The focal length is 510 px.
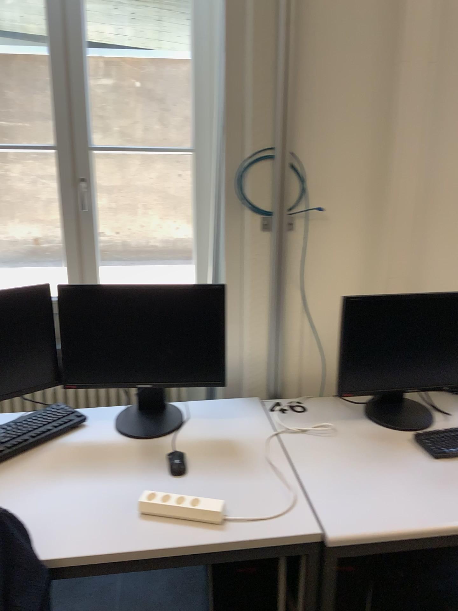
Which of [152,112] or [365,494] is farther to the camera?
[152,112]

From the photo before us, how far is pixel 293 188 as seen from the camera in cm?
194

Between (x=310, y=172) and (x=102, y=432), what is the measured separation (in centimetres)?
123

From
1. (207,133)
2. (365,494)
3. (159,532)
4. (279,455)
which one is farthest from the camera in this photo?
(207,133)

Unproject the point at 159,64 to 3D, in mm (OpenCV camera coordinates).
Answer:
(-542, -1861, 4027)

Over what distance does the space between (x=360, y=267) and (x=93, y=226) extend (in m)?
1.25

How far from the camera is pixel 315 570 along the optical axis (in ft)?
4.33

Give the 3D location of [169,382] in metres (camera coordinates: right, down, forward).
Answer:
(-0.20, 0.29, 1.75)

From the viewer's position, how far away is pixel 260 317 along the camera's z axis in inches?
80.7

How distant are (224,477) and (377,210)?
1.19 m

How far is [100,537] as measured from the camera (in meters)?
1.26

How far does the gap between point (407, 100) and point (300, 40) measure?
1.49 ft

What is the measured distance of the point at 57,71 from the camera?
222cm

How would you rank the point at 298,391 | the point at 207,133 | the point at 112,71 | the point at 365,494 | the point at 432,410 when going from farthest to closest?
the point at 112,71 → the point at 207,133 → the point at 298,391 → the point at 432,410 → the point at 365,494

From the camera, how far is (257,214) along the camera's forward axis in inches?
76.8

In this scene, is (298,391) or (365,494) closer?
(365,494)

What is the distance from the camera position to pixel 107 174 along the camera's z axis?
13.9ft

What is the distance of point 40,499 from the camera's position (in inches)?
55.3

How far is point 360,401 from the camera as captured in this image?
2002 mm

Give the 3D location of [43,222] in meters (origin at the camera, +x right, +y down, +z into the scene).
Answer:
(-1.53, -0.64, 4.20)

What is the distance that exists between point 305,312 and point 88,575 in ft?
4.06

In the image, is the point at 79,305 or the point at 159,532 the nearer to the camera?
the point at 159,532

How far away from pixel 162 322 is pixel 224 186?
0.60 m
